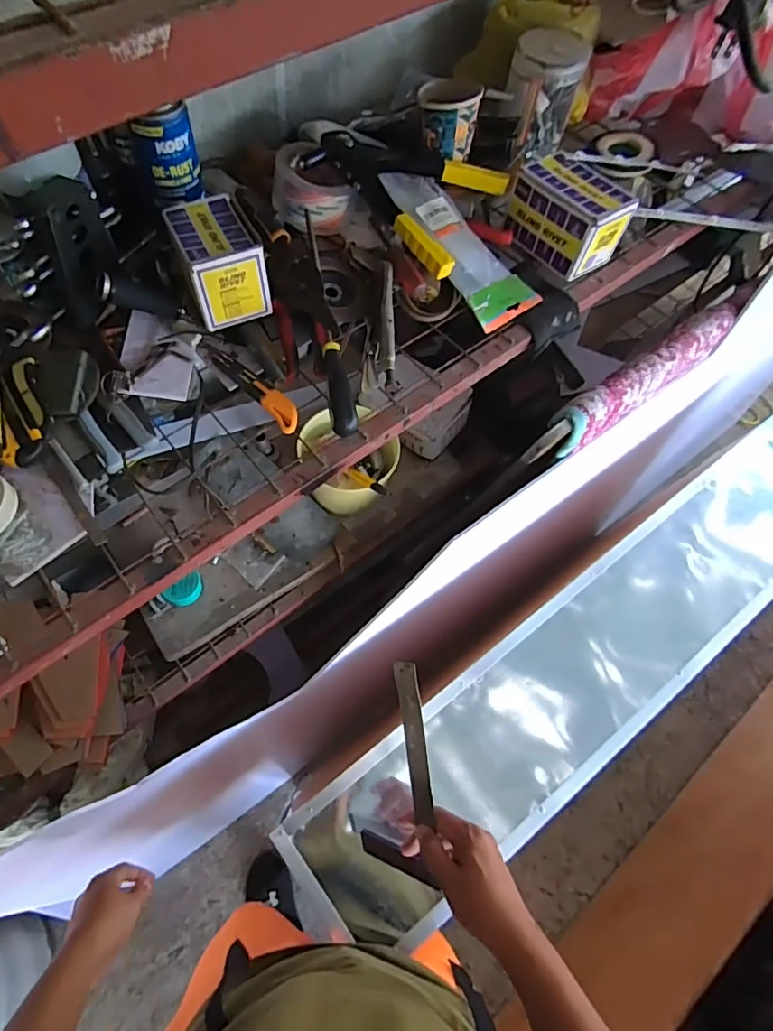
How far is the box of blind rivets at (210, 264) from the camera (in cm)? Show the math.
Opposite edges: (202, 197), (249, 322)
True size ~ 14.9 cm
Size in pixels = sqrt((249 - 202)**2 + (322 - 197)**2) = 134 px
Focal length ~ 510 px
Depth = focal length * true size / size in pixels = 510 * 14.9 / 134 = 56.7 cm
